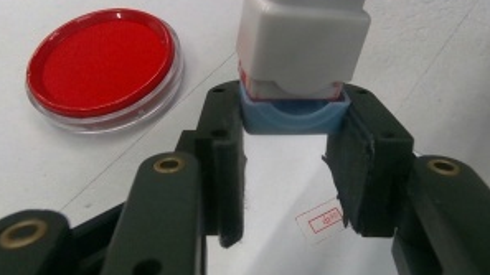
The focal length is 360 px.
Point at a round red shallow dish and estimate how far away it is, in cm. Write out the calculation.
Location: (106, 60)
Edges: (26, 85), (177, 55)
Size in the image = sqrt((177 - 26)**2 + (85 - 55)**2) = 154 px
Real size ~ 7.4 cm
Distance = focal length * real size / size in the image = 360 * 7.4 / 154 = 17.3 cm
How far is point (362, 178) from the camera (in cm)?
8.3
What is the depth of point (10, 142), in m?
0.18
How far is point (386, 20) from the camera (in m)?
0.21
